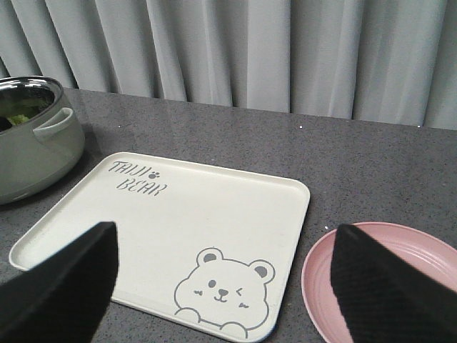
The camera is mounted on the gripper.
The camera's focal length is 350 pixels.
Prompt: how much further forward from the fingertips to the plate @ (423, 250)
1. 0.140 m
2. 0.258 m
Response: 2. 0.258 m

Prompt: Give the horizontal offset in the image from the fingertips to the tray @ (208, 234).
1. right 0.024 m
2. left 0.024 m
Response: 2. left 0.024 m

Prompt: What depth does the camera see the tray @ (208, 234) at?
1. 0.313 m
2. 0.500 m
Response: 2. 0.500 m

Prompt: What side-to-side motion aligns the claw with the plate @ (423, 250)?
1. right 0.235 m
2. left 0.235 m
Response: 1. right 0.235 m

